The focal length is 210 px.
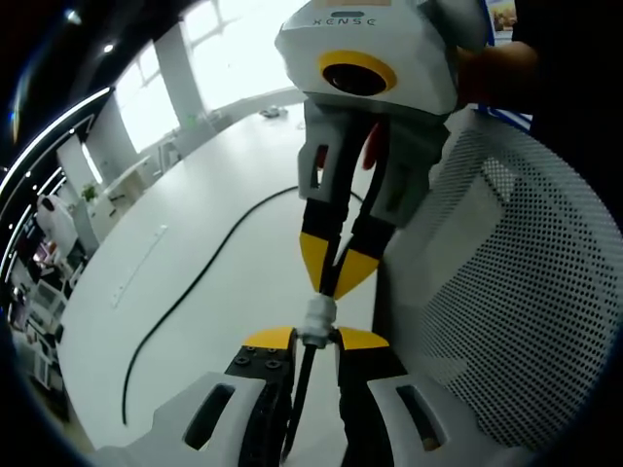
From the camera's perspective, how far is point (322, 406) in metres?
0.168

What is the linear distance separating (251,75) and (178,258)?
232.2cm

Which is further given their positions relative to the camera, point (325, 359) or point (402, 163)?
point (325, 359)

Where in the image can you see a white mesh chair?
(505, 293)

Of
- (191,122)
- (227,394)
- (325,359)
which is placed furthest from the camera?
(191,122)

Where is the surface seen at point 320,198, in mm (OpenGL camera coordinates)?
(4, 22, -121)

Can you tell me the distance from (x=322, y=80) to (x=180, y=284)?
1.331 feet

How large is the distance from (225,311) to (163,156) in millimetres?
1932

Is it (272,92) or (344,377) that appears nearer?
(344,377)

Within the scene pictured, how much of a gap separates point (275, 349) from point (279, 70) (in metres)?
2.430

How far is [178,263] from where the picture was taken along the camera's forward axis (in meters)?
0.376

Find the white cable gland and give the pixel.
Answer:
(317, 315)

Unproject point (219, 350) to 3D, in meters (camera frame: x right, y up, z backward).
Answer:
(-0.132, -0.160, -0.232)

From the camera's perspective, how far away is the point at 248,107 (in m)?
2.010

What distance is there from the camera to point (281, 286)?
0.968 feet

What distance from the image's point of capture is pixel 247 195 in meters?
0.508

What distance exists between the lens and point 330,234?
125mm

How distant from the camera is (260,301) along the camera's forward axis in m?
0.282

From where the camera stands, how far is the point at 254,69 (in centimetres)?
166.5
